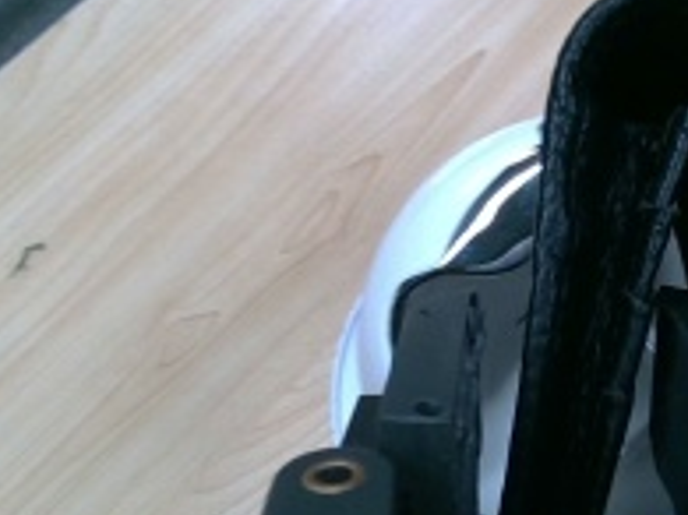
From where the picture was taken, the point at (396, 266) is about 20.2 cm away.
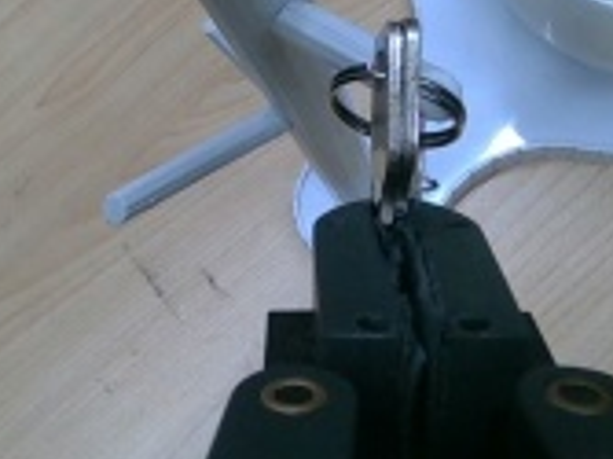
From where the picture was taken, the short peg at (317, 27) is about 15.9 cm away.
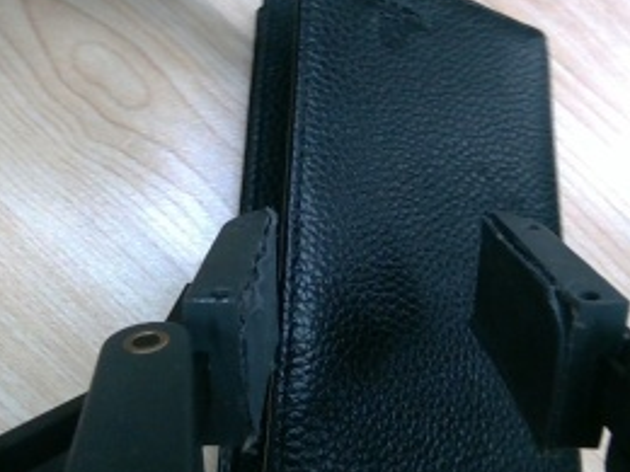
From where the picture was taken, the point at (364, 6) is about 11.7 cm away.
